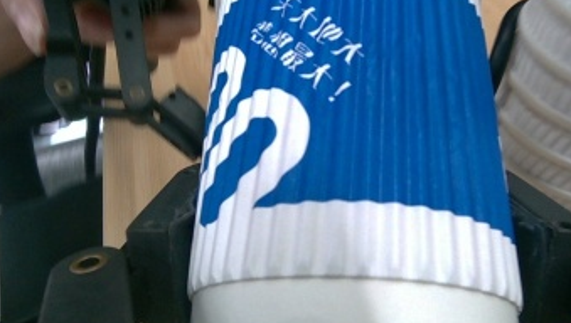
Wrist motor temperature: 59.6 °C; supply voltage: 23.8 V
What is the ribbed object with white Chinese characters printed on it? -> It is a paper cup with a ribbed sleeve.
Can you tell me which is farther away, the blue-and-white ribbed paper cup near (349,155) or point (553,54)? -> point (553,54)
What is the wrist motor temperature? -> 59.6 °C
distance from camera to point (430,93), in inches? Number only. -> 2.4
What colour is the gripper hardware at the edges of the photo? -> Black
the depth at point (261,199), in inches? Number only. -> 2.4
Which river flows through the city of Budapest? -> The Danube
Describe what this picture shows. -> A ribbed blue and white paper cup with white Chinese writing sits between black gripper parts, with a wooden surface and another white ribbed object behind it.
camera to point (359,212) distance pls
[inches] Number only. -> 2.2
